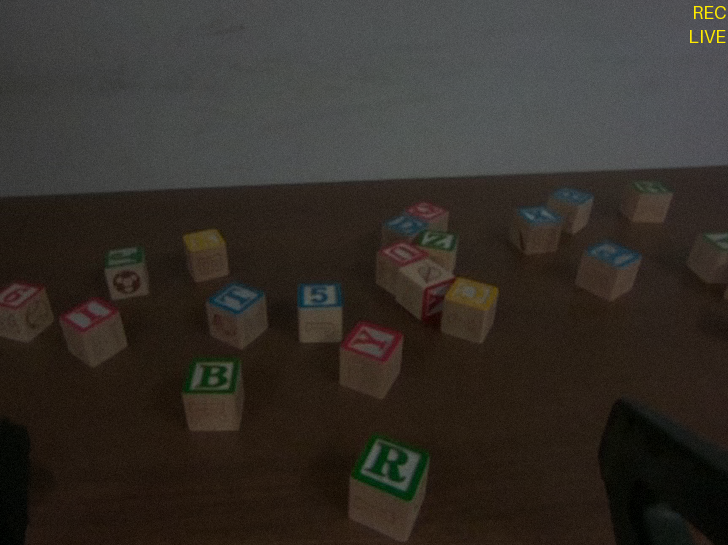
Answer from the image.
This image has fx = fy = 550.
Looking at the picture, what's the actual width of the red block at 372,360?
1.5 inches
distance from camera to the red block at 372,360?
12.7 inches
